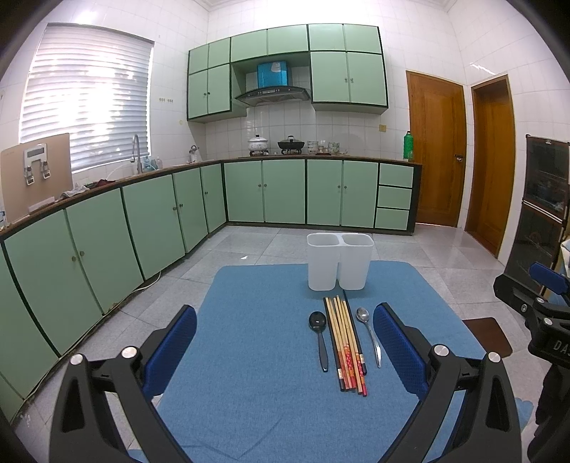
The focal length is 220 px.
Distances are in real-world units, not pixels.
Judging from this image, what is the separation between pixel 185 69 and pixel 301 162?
1.989 metres

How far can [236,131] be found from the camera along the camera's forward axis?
2575 millimetres

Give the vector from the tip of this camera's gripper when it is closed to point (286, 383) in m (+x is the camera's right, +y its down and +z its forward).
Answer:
(0.002, 0.183, 0.156)

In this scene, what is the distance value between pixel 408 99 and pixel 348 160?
4.215 ft

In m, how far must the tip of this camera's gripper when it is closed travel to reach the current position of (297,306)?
0.347

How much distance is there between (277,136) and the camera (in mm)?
2501

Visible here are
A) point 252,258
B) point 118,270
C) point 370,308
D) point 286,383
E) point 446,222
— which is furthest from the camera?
point 446,222

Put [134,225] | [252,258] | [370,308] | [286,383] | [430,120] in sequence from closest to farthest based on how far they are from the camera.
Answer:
1. [286,383]
2. [370,308]
3. [134,225]
4. [252,258]
5. [430,120]

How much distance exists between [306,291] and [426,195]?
2633 mm

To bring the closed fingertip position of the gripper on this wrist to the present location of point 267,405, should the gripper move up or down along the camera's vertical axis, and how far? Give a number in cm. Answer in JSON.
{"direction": "down", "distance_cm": 20.0}

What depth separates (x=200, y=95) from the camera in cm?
205.0

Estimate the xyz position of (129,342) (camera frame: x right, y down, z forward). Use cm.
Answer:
(-84.9, 54.6, 86.8)

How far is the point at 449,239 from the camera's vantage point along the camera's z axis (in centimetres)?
197.8

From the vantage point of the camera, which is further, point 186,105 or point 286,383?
point 186,105

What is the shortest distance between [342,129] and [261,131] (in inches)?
39.89

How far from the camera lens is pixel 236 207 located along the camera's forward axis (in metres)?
2.436

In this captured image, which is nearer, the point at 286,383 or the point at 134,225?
the point at 286,383

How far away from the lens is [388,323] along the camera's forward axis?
90 mm

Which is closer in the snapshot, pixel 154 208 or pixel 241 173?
pixel 154 208

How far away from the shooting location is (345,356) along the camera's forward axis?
0.324 m

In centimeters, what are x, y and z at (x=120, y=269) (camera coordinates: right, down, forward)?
(-105.1, 17.3, 109.3)

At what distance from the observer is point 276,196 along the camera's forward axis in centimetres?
227.7

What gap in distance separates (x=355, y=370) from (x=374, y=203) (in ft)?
6.645

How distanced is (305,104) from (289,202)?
126.7 cm

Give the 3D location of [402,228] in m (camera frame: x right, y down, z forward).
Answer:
(1.245, -0.151, 2.080)

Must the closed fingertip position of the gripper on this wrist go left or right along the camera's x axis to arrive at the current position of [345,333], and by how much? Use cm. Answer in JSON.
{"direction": "right", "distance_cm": 11.3}

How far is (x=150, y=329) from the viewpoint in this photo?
98.7 cm
